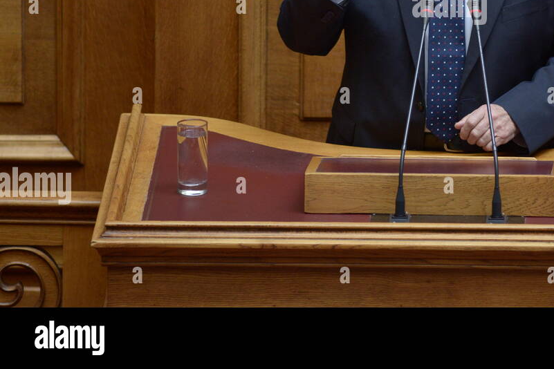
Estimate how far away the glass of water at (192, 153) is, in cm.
940.0
